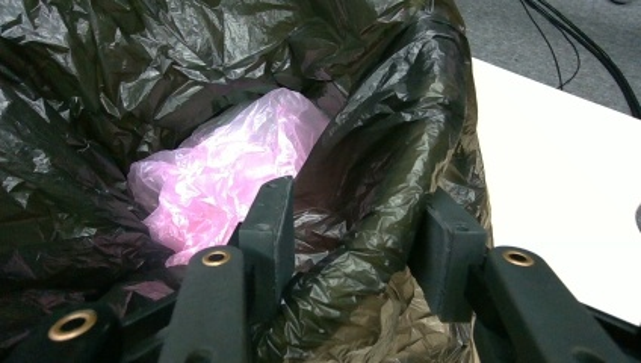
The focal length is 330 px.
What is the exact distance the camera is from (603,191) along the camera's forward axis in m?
0.263

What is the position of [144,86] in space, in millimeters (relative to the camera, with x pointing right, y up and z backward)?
(-111, 60, -207)

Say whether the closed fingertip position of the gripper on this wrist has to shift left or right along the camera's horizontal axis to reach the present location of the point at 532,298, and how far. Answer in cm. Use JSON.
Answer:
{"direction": "right", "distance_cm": 2.7}

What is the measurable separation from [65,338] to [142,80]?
0.194 metres

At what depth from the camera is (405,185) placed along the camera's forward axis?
0.081 meters

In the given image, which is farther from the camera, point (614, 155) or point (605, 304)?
point (614, 155)

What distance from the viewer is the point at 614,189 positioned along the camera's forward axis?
0.863 ft

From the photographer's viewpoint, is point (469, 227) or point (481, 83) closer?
point (469, 227)

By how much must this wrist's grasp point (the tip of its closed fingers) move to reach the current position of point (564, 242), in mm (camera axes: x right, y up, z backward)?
(179, -41, -138)

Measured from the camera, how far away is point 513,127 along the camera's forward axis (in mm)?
302

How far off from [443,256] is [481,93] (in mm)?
303

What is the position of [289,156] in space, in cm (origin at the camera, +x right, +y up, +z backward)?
(-1.8, 1.5, -19.6)

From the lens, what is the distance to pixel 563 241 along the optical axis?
0.251m

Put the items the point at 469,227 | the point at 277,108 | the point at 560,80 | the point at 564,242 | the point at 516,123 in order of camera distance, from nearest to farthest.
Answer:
the point at 469,227, the point at 277,108, the point at 564,242, the point at 516,123, the point at 560,80

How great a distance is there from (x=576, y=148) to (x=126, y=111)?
356 millimetres

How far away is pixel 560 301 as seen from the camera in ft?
0.179

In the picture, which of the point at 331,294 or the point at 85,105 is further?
the point at 85,105

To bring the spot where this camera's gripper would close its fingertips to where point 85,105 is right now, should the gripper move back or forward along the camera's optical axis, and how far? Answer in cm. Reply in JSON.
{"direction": "forward", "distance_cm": 9.2}

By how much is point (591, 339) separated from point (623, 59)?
1388 mm

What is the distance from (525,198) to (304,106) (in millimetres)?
201

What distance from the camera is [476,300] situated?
6.9cm

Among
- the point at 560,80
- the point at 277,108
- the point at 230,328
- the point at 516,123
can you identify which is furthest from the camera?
the point at 560,80

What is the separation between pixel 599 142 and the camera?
283 millimetres

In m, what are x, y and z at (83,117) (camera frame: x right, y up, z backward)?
(-0.149, 0.040, -0.206)

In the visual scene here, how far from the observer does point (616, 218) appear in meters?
0.253

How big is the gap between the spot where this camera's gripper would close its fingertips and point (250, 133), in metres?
0.110

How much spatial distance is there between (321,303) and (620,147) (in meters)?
0.334
